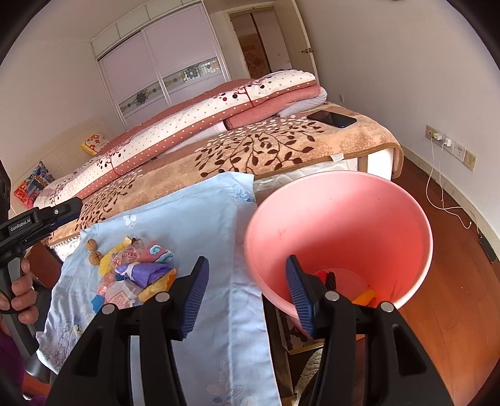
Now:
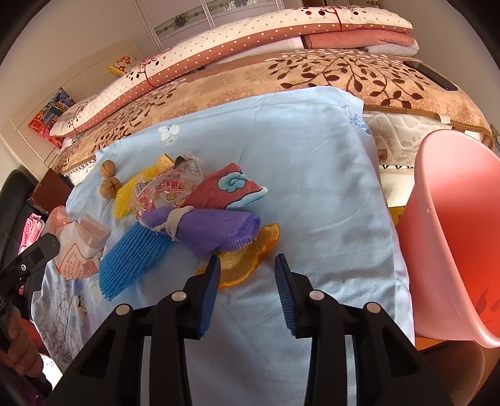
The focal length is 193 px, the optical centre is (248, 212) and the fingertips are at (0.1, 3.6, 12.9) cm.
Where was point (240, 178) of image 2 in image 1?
[158, 247]
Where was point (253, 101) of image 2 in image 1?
[178, 194]
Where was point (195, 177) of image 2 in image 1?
[141, 249]
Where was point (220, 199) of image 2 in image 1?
[151, 258]
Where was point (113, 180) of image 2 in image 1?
[97, 253]
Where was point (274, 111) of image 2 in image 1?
[189, 200]
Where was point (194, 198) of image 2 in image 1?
[140, 259]
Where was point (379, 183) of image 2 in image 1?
[235, 236]
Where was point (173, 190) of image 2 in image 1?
[132, 257]
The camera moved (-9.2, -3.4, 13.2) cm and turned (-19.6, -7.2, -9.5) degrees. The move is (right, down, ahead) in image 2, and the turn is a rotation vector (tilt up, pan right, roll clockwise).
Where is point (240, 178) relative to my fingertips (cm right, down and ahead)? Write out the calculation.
Same point in image 1: (158, 247)
Lens distortion: too large to triangulate
Depth ~ 13.5 cm
Right of the camera = (x - centre x) * depth / focal length = (240 - 248) * 13.5 / 193 = -0.6 cm
Down from the camera = (y - centre y) * depth / focal length = (178 - 212) * 13.5 / 193 = -2.4 cm
Offset = (right, down, depth) - fingertips = (-0.6, -2.4, 13.5) - (0.1, 3.6, 12.9) = (-0.7, -6.0, 0.6) cm
Between the fingers? no
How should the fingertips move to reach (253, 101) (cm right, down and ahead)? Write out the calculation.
Same point in image 1: (178, 194)
Lens distortion: too large to triangulate
Depth ~ 25.0 cm
Right of the camera ~ 0.7 cm
Down from the camera ~ -16.2 cm
Offset = (right, down, depth) - fingertips = (0.7, -16.2, 25.0) - (0.1, 3.6, 12.9) = (0.6, -19.8, 12.1) cm
Between the fingers? no
